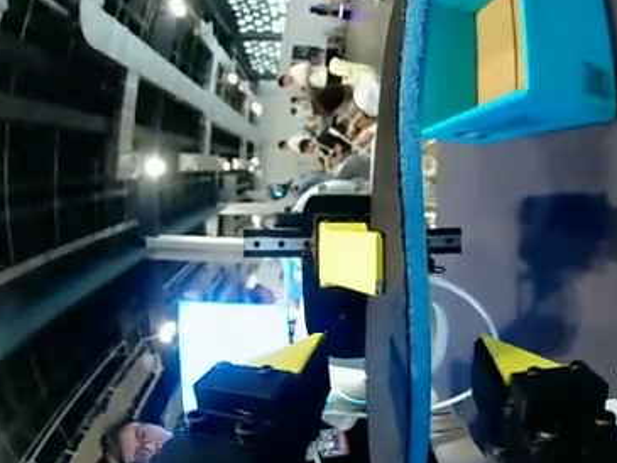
The depth at point (487,247) is 24 inches.
Of point (553,2) and point (594,315), the lower depth value goes to point (553,2).
Measured from the camera, point (235,10) is 272 inches away.
